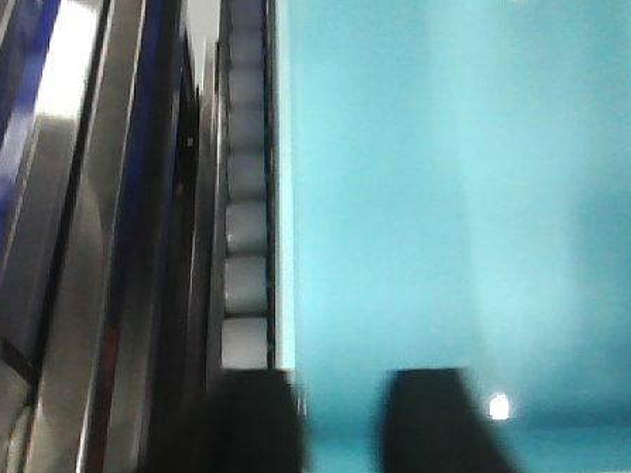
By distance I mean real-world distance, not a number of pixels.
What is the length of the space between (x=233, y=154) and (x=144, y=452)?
157 millimetres

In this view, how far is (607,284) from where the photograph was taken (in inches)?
12.83

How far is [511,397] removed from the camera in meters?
0.306

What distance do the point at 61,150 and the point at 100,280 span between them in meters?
0.081

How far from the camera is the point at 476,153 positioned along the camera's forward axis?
1.125 feet

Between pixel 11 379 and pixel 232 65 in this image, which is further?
pixel 232 65

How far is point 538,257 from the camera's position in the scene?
1.076ft

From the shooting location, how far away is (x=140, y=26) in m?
0.422

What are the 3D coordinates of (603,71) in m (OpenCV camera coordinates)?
(0.151, -0.087, 0.362)

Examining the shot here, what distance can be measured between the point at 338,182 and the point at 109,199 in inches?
4.73

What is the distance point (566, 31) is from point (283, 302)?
0.241 metres

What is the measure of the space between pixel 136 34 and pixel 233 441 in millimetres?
372

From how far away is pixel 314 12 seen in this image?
373mm

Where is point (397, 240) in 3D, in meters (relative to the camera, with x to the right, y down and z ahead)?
(0.039, 0.002, 0.327)

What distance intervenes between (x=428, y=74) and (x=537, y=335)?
0.141 metres

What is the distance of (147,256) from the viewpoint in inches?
14.42

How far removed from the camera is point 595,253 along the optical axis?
33.0 cm

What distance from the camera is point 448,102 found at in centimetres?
35.1

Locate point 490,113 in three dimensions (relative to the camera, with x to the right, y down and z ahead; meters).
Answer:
(0.089, -0.062, 0.350)
